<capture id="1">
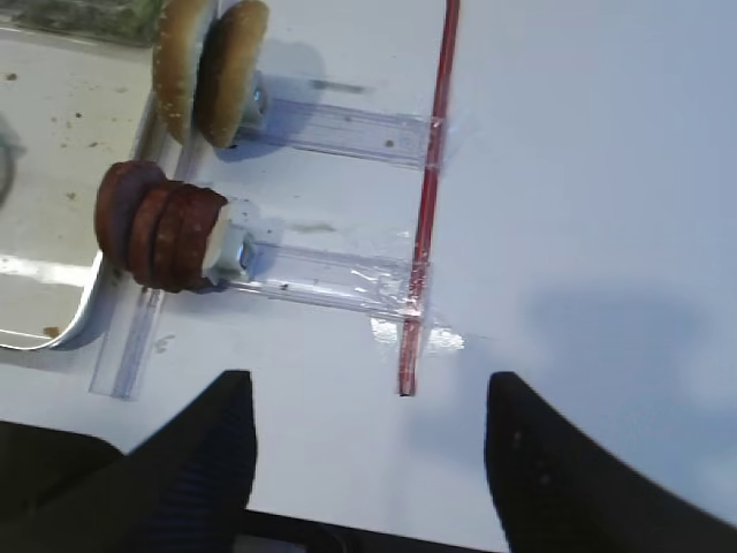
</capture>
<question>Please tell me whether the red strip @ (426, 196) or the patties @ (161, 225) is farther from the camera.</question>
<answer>red strip</answer>
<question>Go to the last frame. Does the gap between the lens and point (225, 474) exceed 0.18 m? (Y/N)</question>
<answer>N</answer>
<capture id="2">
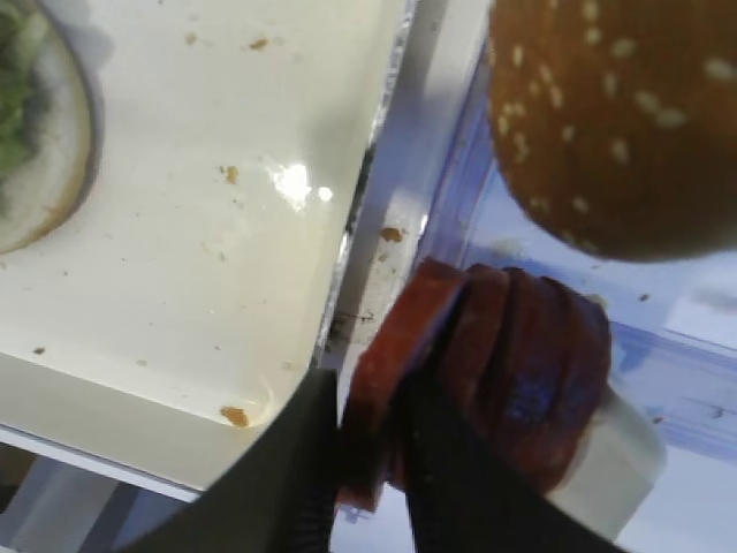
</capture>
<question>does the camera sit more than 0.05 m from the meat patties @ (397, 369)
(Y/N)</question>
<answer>Y</answer>
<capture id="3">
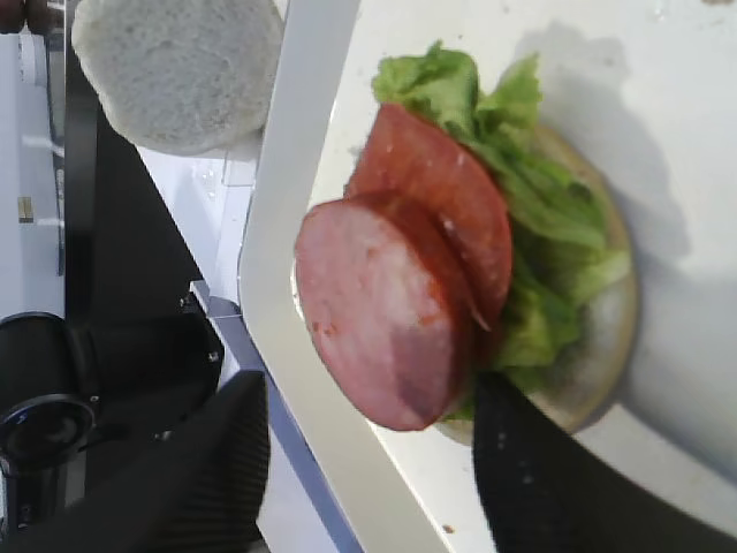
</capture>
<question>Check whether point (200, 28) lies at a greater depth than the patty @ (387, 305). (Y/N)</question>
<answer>Y</answer>
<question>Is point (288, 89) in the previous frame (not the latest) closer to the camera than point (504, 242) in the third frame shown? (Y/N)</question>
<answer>N</answer>
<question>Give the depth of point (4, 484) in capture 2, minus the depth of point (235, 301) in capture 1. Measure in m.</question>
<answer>0.119</answer>
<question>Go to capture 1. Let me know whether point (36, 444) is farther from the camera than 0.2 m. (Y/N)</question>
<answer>Y</answer>
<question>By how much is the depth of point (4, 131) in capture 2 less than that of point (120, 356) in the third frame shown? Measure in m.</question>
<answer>0.271</answer>
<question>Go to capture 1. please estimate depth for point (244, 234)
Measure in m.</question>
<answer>0.329</answer>
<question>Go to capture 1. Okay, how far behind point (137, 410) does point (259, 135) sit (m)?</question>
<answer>0.059</answer>
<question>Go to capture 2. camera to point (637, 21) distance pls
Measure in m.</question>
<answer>0.062</answer>
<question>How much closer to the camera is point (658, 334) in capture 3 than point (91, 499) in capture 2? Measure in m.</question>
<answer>0.341</answer>
